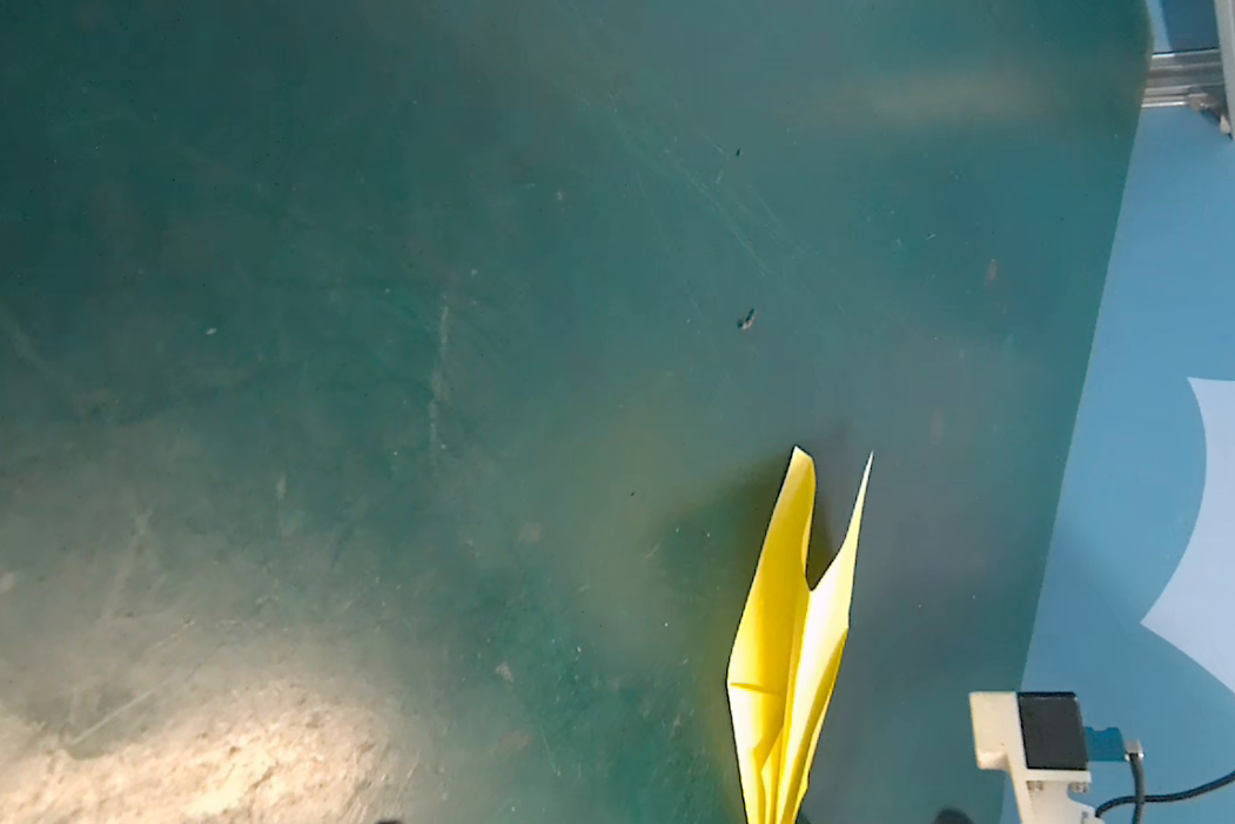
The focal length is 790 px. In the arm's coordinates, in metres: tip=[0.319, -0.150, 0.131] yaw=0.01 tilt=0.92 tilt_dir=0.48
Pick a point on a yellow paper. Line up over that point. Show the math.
Yellow paper: pixel (797, 621)
Going straight down, the gripper lands at: (237, 572)
Gap right in the picture ≈ 0.226 m
Gap up in the picture ≈ -0.081 m
Picture right, in the arm's axes = (cos(yaw), sin(yaw)) = (cos(0.01), sin(0.01)) = (1.000, 0.010)
Picture up, in the arm's axes = (-sin(yaw), cos(yaw)) = (-0.010, 1.000)
Move = gap right × picture right + gap up × picture up = 0.226 × (1.000, 0.010) + (-0.081) × (-0.010, 1.000) = (0.227, -0.079) m
Target = tip + move = (0.319, -0.150) + (0.227, -0.079) = (0.546, -0.229) m
Distance to move = √(0.227² + (-0.079)²) = 0.240 m
Already lined up (within 0.02 m)? 0.240 ≥ 0.02, so no
